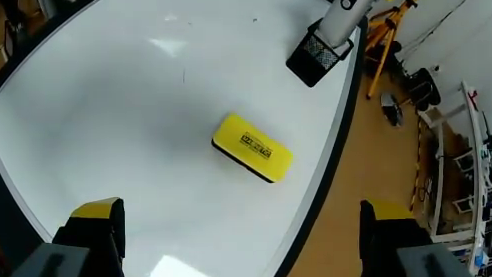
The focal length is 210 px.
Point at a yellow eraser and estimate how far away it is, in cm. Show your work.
Position in the image: (238, 137)
Edge pixels: (220, 127), (286, 171)
Size in the image = √((286 - 220)² + (171 - 127)²) = 79 px
True size ≈ 10.8 cm
Depth = focal length × true size / size in the image = 210 × 10.8 / 79 = 28.7 cm
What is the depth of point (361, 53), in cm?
51.3
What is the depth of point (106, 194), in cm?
21.9
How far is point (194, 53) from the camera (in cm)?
35.2
